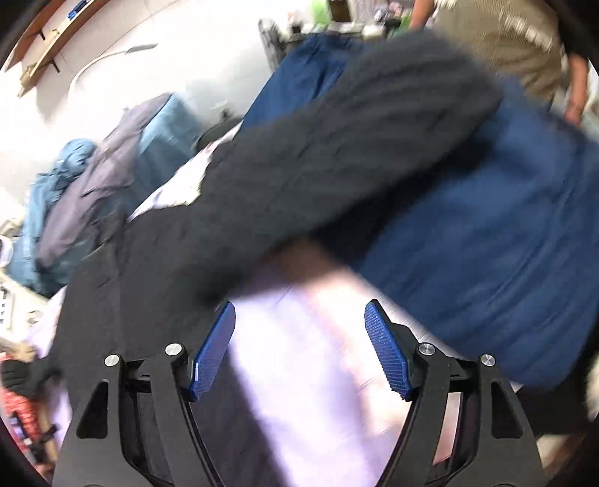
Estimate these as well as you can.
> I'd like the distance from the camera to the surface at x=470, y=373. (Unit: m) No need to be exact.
It's 0.06 m away.
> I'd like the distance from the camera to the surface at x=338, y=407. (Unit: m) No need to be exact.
It's 0.22 m away.
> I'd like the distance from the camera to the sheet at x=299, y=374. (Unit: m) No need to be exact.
It's 0.25 m away.
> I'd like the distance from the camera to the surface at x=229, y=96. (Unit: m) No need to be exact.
It's 1.00 m away.
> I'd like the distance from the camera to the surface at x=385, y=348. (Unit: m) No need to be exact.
It's 0.09 m away.
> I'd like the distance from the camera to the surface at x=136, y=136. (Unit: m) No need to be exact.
It's 0.64 m away.
